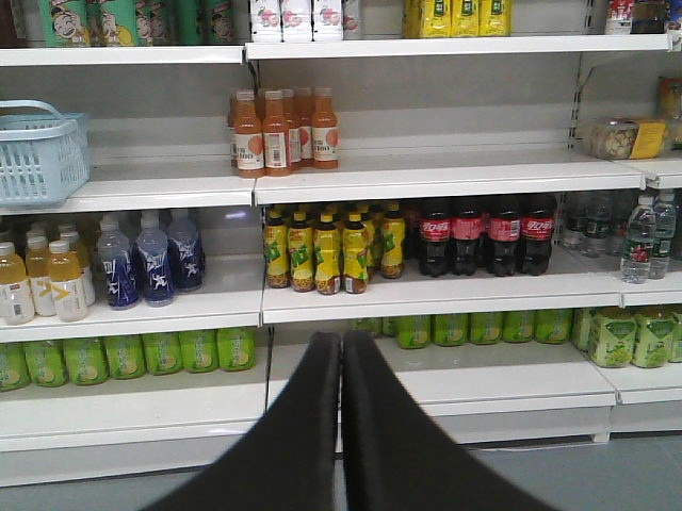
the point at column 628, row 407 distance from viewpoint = 1.38 metres
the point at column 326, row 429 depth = 0.08 metres
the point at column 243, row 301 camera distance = 1.30 metres
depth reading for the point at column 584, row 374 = 1.42 metres
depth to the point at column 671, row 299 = 1.31 metres
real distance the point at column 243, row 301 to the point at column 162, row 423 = 0.34 metres
